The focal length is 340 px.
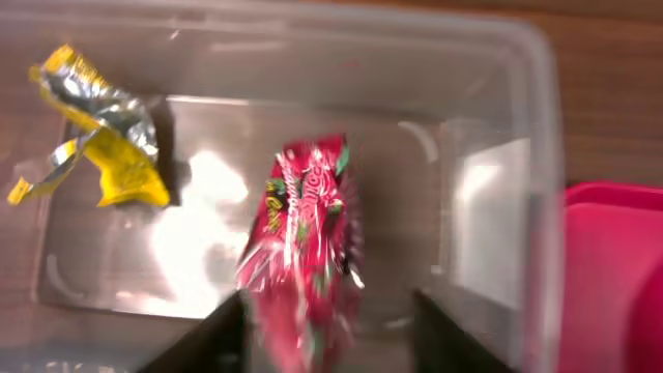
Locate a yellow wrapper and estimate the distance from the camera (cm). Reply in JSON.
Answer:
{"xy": [109, 140], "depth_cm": 21.7}

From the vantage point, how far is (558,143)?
0.802ft

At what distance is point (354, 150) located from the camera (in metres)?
0.25

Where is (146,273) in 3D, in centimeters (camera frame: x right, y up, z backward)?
(-13.2, -6.1, -23.8)

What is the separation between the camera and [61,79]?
8.07 inches

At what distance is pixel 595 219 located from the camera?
0.24 m

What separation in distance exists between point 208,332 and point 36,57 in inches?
9.14

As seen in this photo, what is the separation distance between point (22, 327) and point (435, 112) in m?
0.33

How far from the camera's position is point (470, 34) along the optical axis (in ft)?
0.51

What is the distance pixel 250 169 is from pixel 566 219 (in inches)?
9.05

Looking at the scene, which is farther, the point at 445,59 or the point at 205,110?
the point at 205,110

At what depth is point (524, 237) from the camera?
149 mm

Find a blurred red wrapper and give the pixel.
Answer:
(306, 244)

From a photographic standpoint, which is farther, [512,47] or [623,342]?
[623,342]

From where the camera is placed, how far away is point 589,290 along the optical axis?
232 millimetres

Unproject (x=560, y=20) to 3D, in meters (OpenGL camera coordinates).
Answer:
(0.179, 0.131, -0.259)

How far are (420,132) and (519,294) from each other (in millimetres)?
135

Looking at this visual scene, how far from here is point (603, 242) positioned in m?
0.24

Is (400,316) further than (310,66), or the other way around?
(400,316)
